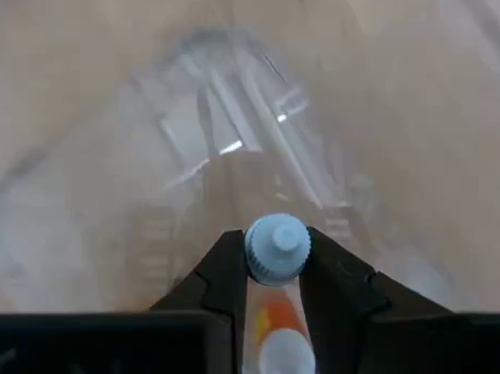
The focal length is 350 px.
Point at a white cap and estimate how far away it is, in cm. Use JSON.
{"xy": [277, 238], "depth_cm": 8.5}
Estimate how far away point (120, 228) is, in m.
0.15
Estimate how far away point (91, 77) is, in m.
0.15
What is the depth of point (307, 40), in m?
0.15
